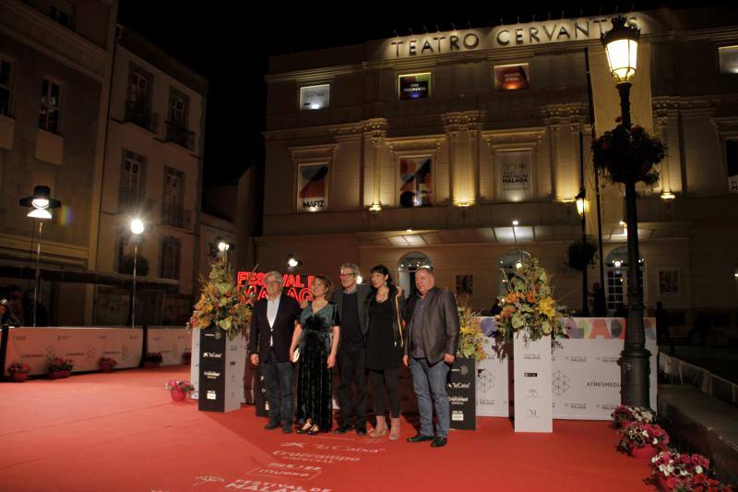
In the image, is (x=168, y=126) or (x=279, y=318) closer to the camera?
(x=279, y=318)

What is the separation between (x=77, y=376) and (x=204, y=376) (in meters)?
6.75

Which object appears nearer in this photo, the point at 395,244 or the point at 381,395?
the point at 381,395

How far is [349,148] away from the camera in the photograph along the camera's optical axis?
99.9 feet

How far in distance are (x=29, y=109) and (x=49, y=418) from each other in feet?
52.3

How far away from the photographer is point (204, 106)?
30.2m

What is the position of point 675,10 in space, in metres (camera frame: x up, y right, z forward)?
(11.40, 14.87, 27.44)

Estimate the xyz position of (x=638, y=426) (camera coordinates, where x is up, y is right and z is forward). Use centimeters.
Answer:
(-213, 318, 666)

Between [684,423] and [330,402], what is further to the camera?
[330,402]

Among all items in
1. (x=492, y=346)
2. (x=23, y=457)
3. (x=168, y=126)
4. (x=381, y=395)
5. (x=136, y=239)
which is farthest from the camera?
(x=168, y=126)

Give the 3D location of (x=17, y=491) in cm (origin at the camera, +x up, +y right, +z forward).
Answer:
(-219, -315, 506)

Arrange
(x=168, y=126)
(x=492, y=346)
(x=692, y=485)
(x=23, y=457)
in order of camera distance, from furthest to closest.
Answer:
(x=168, y=126) → (x=492, y=346) → (x=23, y=457) → (x=692, y=485)

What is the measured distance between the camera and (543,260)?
2708 cm

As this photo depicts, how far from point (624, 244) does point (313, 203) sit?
15862 mm

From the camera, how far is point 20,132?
65.8 ft

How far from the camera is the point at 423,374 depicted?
749 cm

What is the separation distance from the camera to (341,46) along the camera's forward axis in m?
31.4

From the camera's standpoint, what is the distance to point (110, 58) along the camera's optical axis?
23.8 m

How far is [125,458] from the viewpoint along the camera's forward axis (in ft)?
20.5

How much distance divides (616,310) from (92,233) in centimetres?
2194

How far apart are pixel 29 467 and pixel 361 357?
3994 millimetres

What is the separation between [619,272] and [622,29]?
804 inches

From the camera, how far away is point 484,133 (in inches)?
1120
